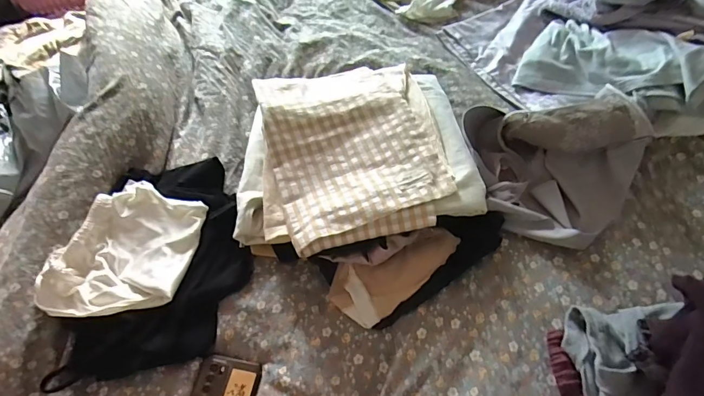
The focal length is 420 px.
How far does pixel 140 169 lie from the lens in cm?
66.4

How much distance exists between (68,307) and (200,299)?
0.533 ft

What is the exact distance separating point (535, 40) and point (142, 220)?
0.75 meters

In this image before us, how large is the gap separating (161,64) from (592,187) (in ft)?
2.59

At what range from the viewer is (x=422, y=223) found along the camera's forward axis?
53.4 centimetres

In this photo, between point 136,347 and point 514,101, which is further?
point 514,101

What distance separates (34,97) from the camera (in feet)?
2.27

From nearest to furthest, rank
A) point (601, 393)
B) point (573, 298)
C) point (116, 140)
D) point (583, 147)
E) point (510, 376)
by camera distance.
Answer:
point (601, 393)
point (510, 376)
point (573, 298)
point (583, 147)
point (116, 140)

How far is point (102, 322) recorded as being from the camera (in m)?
0.52

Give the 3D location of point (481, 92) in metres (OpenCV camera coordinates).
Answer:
(0.235, -0.191, 0.755)

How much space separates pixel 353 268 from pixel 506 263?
20.6cm

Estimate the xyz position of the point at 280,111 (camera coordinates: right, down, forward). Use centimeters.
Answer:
(-10.8, -13.0, 62.6)

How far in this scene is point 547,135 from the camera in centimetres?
60.1

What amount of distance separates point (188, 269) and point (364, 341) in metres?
0.26

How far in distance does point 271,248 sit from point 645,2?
2.403 feet

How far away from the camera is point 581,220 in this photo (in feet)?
1.89

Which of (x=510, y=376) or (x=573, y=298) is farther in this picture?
(x=573, y=298)

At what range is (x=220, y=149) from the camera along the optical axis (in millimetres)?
713

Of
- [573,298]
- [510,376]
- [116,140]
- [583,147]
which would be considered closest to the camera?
[510,376]

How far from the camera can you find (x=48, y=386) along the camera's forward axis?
0.51 metres

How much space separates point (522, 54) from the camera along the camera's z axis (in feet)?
2.57

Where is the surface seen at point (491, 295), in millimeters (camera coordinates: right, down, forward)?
(179, 126, 535)
